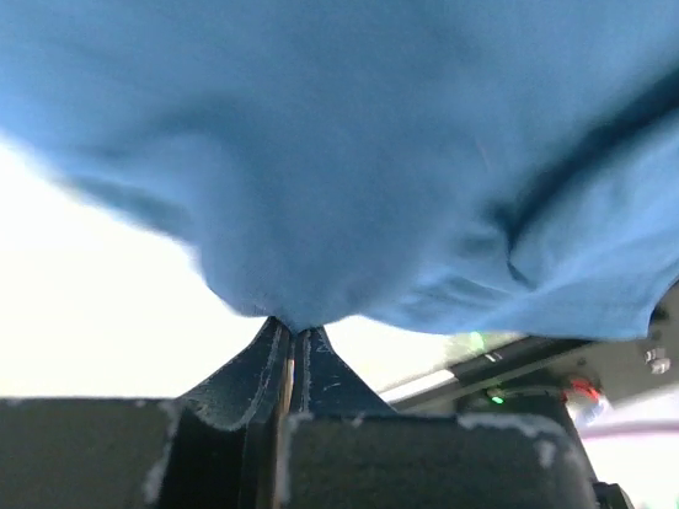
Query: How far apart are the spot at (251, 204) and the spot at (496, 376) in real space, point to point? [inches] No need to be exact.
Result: 8
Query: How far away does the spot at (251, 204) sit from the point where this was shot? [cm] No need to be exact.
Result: 16
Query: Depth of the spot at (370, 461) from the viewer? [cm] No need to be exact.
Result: 3
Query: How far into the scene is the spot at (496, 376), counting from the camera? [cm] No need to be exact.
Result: 30
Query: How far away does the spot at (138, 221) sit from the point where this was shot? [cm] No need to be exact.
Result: 18
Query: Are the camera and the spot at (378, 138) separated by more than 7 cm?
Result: yes
